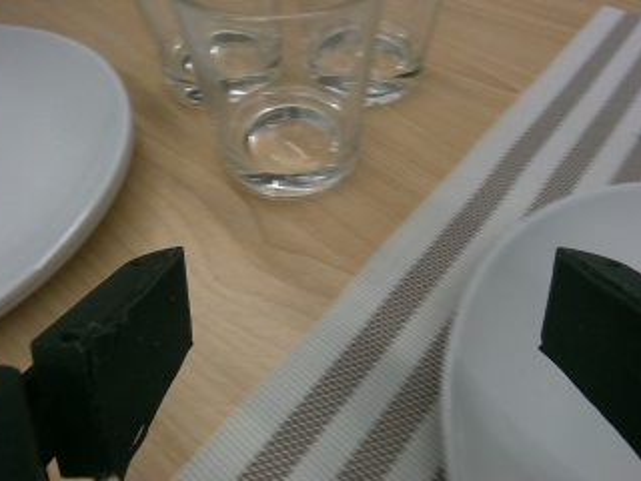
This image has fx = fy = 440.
Prompt: Depth reading at the spot at pixel x=551, y=175?
Response: about 19.8 centimeters

Prompt: The spot at pixel x=167, y=175 — depth?
Response: about 20.1 centimeters

Prompt: What's the additional depth of the spot at pixel x=403, y=103 compared with the spot at pixel x=349, y=459?
Response: about 9.7 centimeters

Prompt: Between the spot at pixel x=45, y=209 and the spot at pixel x=309, y=403, which is nearer the lens?
Response: the spot at pixel x=309, y=403

Prompt: The spot at pixel x=41, y=289 is how far from the camera?
Response: about 16.8 centimeters

Prompt: Estimate the real-world distance between the spot at pixel x=551, y=175 and the spot at pixel x=309, y=403.
Response: about 14.9 centimeters

